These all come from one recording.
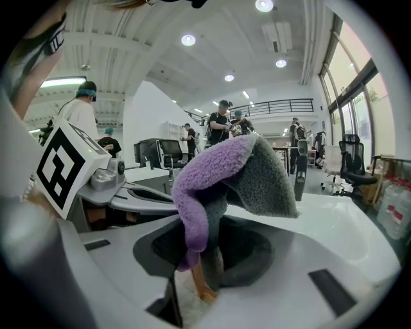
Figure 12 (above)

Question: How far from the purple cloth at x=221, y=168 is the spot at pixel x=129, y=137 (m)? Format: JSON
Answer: {"result_m": 3.09}

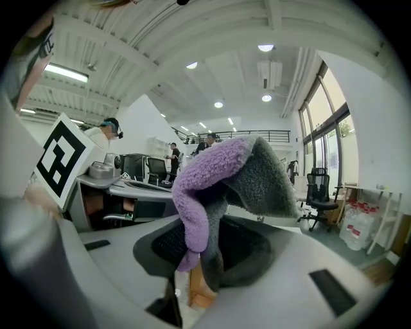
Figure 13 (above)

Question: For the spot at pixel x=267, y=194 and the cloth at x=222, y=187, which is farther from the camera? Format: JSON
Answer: {"result": "cloth at x=222, y=187"}

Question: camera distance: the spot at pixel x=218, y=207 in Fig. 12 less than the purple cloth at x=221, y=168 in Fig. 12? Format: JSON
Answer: {"result": false}

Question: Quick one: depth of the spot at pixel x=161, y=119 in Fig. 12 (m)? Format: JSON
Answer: {"result_m": 3.18}

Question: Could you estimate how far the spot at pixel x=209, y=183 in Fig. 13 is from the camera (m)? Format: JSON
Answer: {"result_m": 0.06}

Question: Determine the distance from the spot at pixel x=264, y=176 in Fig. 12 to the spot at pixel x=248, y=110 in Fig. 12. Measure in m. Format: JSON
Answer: {"result_m": 6.13}

